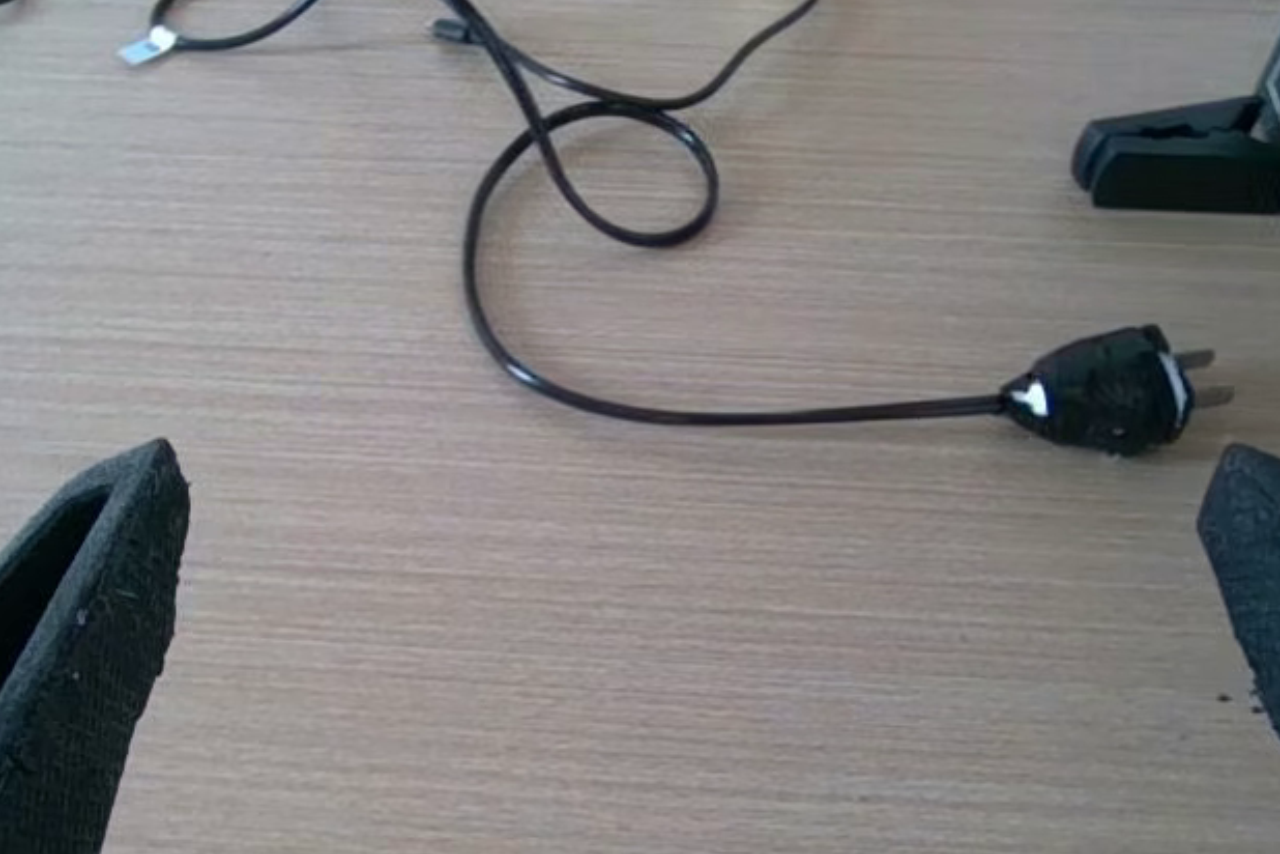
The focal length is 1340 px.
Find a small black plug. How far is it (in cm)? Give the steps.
Position in the image: (1107, 394)
Opposite edges: (1092, 337), (1138, 452)
Size in the image = √((1138 - 1092)² + (452 - 337)²) = 124 px
Actual size ≈ 3.2 cm
Distance = focal length · actual size / size in the image = 1340 · 3.2 / 124 = 34.6 cm
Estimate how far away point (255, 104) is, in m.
0.422
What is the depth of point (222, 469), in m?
0.339
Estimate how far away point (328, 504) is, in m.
0.333
